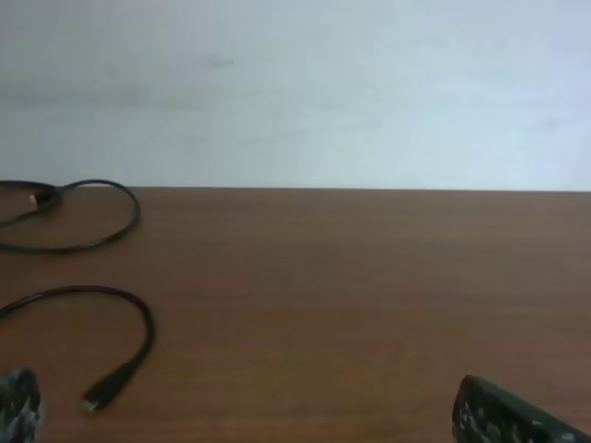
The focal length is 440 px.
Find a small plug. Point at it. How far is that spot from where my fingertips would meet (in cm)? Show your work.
Where the fingertips would meet: pixel (251, 394), depth ~ 9.5 cm
Small plug: pixel (99, 395), depth ~ 30.1 cm
Ahead = object depth - fingertip depth = 30.1 - 9.5 = 20.6 cm
Right of the fingertips ~ -10.8 cm
Down from the fingertips ~ 7.4 cm
Total distance = sqrt(ahead**2 + right**2 + down**2) = sqrt(20.6**2 + (-10.8)**2 + 7.4**2) = 24.4 cm
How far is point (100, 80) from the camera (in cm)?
55.8
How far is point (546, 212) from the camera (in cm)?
57.1
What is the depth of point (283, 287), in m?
0.421
